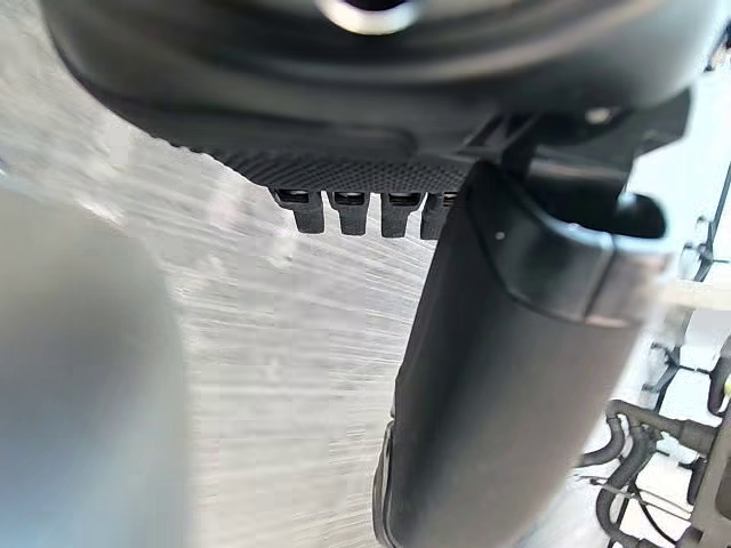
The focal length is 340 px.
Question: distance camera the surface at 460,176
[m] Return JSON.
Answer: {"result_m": 0.070}

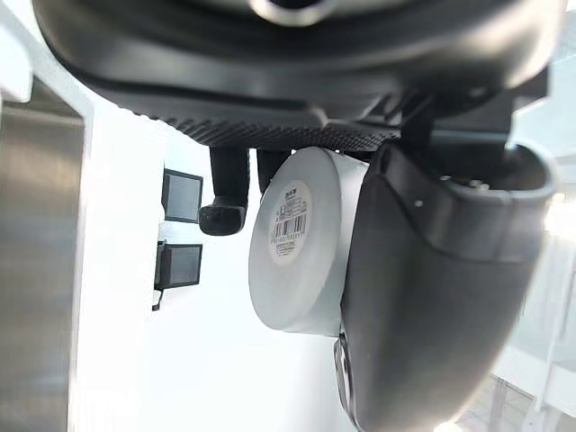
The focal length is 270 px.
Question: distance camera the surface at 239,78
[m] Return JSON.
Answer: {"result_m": 0.046}

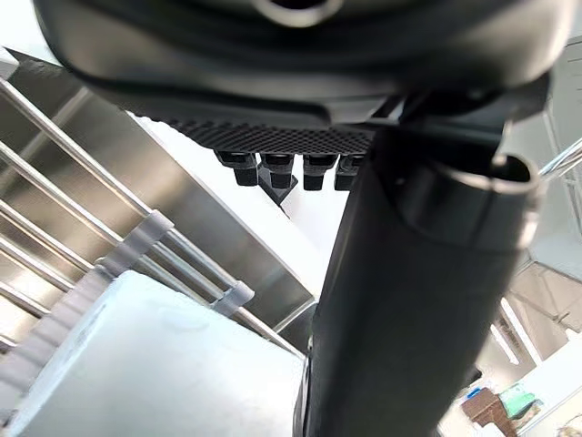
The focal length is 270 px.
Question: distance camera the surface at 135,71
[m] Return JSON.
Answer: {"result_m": 0.042}

